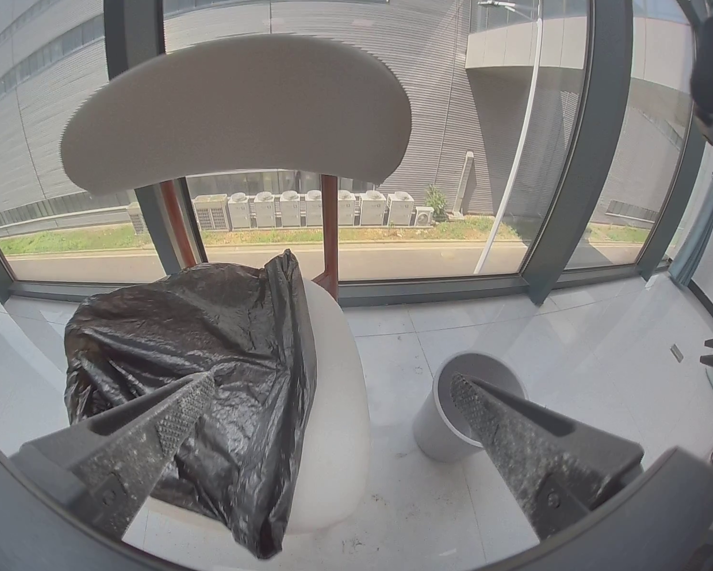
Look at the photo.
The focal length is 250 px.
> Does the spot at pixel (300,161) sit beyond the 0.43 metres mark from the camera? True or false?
False.
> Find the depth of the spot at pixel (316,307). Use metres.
0.378 metres.
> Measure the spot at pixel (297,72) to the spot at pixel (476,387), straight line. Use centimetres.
31.6 centimetres.
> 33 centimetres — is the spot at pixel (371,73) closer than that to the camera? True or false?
True.
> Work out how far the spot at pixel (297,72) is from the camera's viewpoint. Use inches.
8.3 inches.
